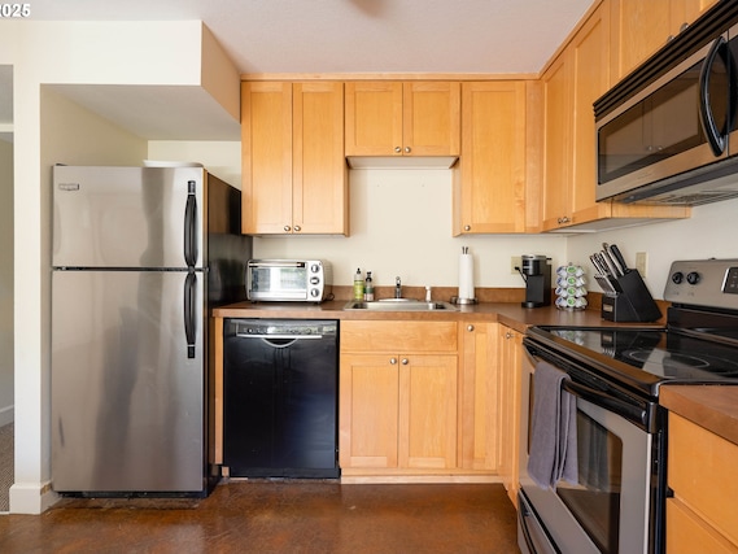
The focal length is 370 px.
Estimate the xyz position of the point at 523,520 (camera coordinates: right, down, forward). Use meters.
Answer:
(0.63, 1.00, 1.49)

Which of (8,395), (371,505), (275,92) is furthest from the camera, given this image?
(8,395)

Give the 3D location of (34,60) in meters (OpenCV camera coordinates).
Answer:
(-1.66, -1.08, 1.94)

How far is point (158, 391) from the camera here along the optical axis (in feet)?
6.42

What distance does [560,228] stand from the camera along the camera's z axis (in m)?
1.98

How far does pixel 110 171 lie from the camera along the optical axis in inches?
76.5

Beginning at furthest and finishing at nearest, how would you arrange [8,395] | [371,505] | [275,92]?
[8,395] > [275,92] > [371,505]

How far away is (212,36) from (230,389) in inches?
73.5

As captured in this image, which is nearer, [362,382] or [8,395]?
[362,382]

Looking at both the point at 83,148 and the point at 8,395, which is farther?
the point at 8,395

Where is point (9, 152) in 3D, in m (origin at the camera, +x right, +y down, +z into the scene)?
(-2.69, -0.93, 2.93)

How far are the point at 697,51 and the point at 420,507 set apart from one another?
2077 mm

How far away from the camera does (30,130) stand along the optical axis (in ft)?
6.35

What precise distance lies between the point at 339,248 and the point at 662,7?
6.59ft

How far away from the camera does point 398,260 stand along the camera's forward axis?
8.66 feet

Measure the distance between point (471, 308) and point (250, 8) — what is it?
1.92 meters

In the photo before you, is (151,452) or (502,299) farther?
(502,299)

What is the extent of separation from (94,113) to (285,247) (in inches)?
53.0

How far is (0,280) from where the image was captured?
2.92 meters

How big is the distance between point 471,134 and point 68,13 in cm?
216

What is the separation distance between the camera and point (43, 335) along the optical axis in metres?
1.95

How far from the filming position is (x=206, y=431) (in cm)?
200

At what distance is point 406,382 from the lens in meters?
2.03
